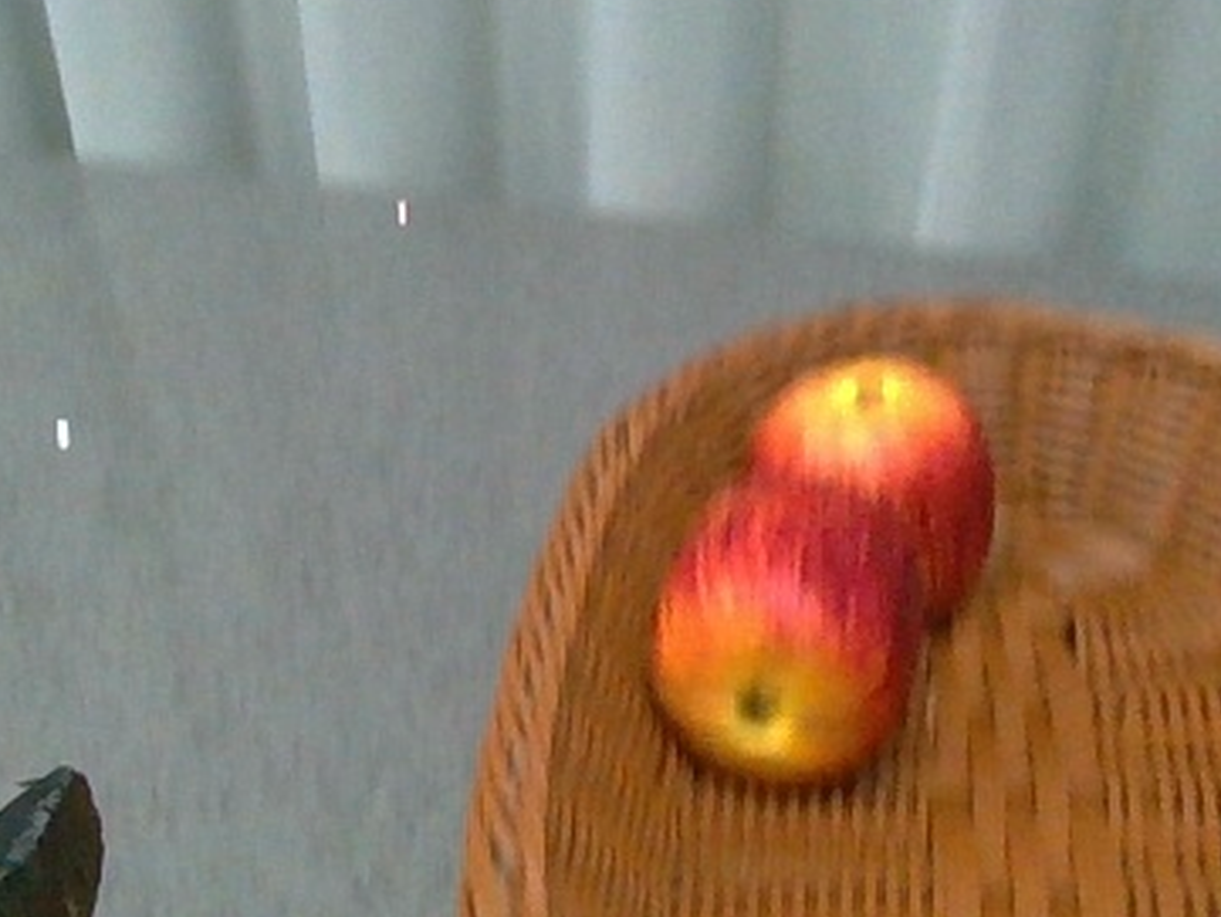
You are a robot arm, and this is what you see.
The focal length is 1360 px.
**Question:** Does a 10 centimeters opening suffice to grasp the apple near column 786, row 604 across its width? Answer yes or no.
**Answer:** Yes.

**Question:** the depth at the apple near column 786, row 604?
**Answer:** Roughly 0.302 meters.

